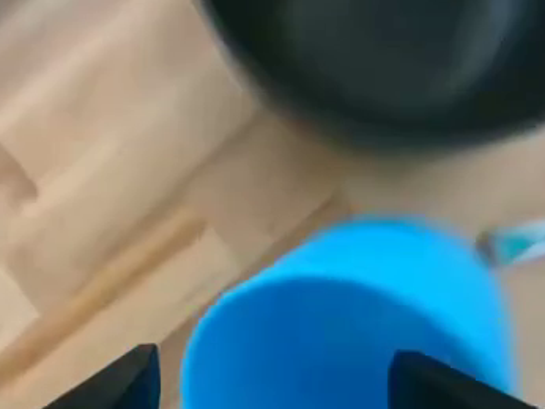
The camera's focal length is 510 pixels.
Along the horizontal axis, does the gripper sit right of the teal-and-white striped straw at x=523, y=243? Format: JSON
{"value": false}
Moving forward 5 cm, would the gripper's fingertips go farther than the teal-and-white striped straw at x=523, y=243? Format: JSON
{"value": false}
